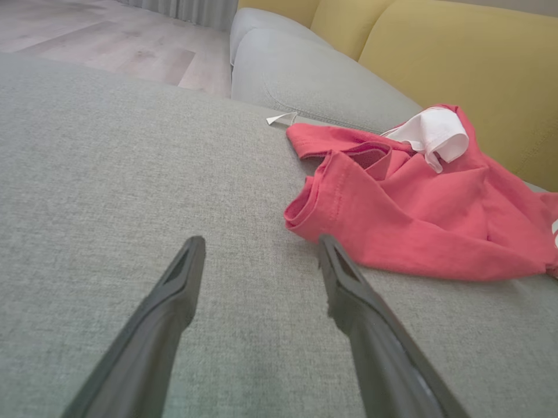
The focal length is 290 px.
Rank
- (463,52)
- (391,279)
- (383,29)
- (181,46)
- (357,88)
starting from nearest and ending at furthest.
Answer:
(391,279) < (357,88) < (463,52) < (383,29) < (181,46)

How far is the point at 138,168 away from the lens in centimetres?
18.9

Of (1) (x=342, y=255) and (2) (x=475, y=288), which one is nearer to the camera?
(1) (x=342, y=255)

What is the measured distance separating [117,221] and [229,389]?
104 mm

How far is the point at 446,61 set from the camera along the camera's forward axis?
948mm

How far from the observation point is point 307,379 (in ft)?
0.41

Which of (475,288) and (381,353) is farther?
(475,288)

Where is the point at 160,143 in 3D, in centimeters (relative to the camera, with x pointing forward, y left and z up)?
(22.1, 9.3, 5.2)

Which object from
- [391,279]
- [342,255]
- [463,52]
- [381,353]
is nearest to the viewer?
[381,353]

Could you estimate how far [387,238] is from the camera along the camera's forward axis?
0.19 metres

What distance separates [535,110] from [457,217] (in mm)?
643

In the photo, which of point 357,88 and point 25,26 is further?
point 25,26

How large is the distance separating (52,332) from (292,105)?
56.6cm

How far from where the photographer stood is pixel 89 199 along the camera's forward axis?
0.16m

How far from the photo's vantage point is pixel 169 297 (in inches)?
2.96

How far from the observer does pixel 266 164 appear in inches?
9.62

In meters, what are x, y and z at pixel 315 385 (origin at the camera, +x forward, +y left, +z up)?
(0.124, -0.016, -0.079)

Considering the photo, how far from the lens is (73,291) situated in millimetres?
118

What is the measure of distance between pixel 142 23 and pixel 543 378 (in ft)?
10.06

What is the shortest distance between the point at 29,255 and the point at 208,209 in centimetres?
9.4

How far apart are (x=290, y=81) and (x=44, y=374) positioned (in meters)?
0.67

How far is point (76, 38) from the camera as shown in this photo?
1.56 m

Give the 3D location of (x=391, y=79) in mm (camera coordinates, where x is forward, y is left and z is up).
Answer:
(1221, -462, 532)
